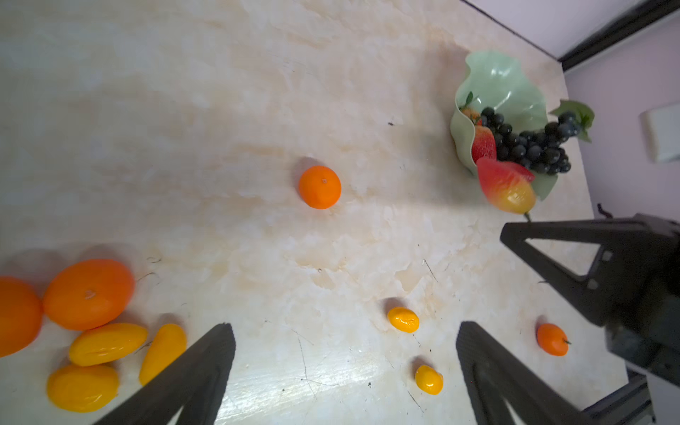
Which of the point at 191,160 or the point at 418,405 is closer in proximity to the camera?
the point at 191,160

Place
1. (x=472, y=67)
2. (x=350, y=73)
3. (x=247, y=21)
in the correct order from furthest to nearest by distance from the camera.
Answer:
(x=472, y=67) → (x=350, y=73) → (x=247, y=21)

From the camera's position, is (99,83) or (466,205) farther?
(466,205)

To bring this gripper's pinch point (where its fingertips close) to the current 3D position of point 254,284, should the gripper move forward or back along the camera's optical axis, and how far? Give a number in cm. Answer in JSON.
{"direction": "forward", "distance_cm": 12.8}

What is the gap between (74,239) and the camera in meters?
0.176

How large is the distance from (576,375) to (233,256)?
587 mm

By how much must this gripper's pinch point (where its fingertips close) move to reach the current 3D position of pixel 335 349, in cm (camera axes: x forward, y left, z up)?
(14.9, 0.8, -9.0)

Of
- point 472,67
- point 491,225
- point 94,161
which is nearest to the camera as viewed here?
point 94,161

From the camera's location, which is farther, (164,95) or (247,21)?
(247,21)

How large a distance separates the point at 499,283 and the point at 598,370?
302 mm

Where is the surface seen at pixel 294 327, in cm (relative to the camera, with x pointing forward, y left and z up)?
(23.0, 4.8, -11.3)

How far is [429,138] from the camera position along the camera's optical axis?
358 mm

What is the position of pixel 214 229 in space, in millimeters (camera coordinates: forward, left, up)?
(216, 118, -23)

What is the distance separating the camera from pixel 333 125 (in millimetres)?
291

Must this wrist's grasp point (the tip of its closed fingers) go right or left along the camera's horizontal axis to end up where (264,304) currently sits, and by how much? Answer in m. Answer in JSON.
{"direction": "left", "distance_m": 0.074}

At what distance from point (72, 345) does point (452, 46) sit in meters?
0.576

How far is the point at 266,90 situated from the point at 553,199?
571 millimetres

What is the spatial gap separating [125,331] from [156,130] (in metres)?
0.151

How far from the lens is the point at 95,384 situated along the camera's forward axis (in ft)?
0.503

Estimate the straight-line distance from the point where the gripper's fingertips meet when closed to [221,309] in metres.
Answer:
0.159

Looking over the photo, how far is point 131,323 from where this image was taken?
0.172 metres

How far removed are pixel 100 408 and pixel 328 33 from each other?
0.392 metres

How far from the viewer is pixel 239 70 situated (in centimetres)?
25.2

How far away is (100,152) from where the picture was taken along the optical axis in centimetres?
19.1

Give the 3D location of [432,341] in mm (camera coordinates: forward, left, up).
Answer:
(296, -111, -162)

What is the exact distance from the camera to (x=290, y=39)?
0.286 meters

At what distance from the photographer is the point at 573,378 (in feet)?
1.332
